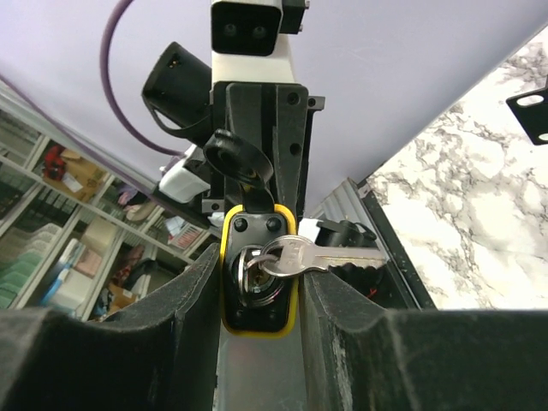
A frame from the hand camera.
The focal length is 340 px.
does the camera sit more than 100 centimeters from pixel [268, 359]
No
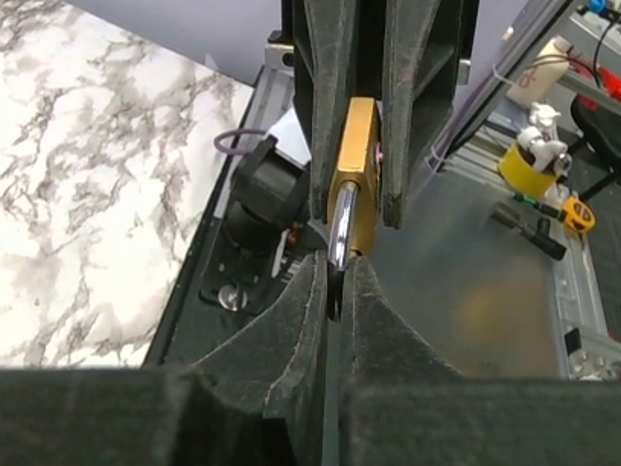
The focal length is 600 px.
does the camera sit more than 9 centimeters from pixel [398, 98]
Yes
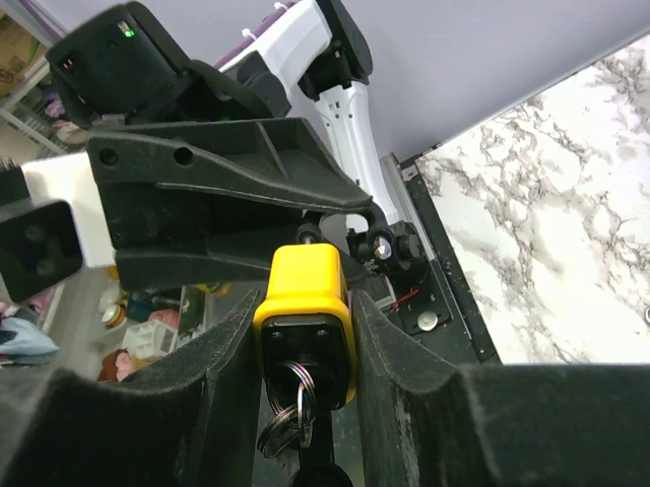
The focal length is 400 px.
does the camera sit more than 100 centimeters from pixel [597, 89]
No
